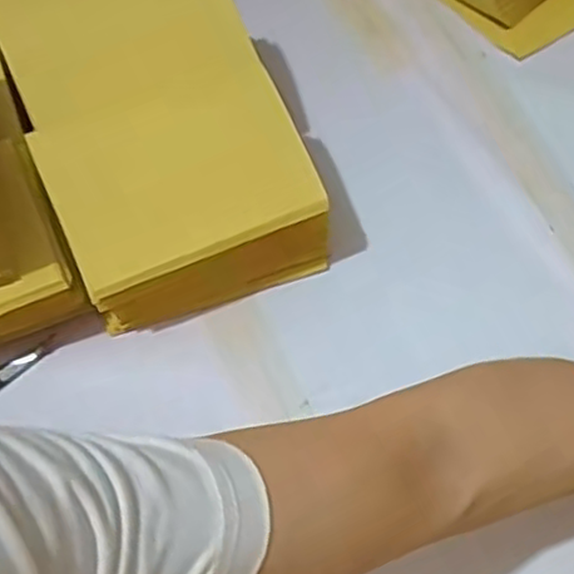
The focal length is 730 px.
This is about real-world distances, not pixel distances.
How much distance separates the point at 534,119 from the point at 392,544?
0.50m

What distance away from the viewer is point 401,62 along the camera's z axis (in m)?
0.69

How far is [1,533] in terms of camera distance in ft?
0.64

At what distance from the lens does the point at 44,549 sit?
0.20m

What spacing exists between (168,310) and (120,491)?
1.061 ft

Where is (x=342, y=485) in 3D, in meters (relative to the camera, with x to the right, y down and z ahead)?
(0.021, 0.071, 0.258)

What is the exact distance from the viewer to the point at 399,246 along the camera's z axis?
0.71 metres

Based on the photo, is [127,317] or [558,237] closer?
[127,317]

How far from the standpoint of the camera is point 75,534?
20.8cm

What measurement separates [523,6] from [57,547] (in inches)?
25.33

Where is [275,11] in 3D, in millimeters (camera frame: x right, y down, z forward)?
(-7, -273, 751)

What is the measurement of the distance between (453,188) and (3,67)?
0.39 meters

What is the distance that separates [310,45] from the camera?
725 millimetres

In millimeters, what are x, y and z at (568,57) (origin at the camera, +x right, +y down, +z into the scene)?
(262, -215, 651)

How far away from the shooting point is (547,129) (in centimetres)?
66.2

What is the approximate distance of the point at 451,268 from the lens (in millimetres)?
699

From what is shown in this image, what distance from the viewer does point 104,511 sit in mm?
218

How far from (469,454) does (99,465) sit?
0.494 ft

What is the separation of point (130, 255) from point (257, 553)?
0.41 metres
